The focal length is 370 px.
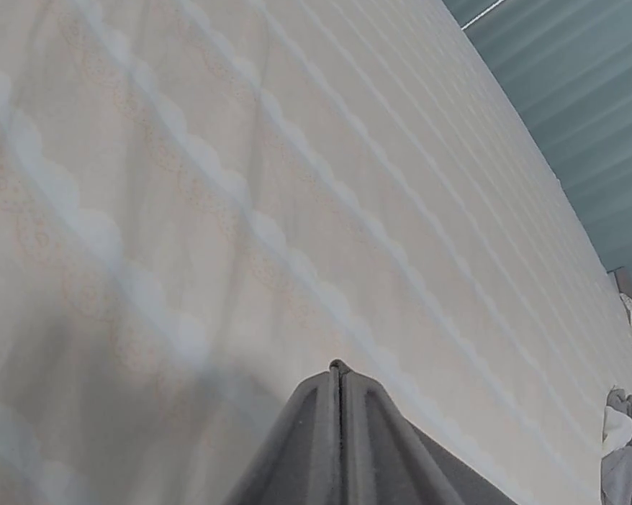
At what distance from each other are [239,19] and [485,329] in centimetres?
35.8

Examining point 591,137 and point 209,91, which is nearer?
point 209,91

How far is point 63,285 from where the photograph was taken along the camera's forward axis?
133mm

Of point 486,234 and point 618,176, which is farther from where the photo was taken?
point 618,176

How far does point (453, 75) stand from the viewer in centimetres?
62.1

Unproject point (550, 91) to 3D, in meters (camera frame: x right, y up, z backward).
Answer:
(0.907, 0.598, -1.186)

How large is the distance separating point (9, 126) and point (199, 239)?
0.334ft

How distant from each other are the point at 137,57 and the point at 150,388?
0.17m

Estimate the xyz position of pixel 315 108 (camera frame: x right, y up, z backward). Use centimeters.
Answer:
(-0.1, 11.4, -28.3)

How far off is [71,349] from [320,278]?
13.9cm

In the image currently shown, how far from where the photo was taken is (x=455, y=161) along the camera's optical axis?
447 millimetres

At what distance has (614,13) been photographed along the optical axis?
913 millimetres

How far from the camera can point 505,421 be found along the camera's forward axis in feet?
1.04

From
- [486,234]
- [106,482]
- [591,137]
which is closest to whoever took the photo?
[106,482]

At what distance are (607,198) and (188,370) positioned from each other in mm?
1774

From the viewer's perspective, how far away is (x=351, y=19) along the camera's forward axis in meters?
0.41

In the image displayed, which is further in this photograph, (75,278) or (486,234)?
(486,234)

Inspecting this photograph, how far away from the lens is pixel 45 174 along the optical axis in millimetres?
138

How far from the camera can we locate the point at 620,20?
3.010 feet

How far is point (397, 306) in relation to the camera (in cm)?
26.7

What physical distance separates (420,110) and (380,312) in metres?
0.29

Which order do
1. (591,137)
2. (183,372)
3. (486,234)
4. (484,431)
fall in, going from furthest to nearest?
(591,137) → (486,234) → (484,431) → (183,372)

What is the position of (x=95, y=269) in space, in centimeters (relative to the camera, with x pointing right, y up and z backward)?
(-9.1, -0.9, -14.3)
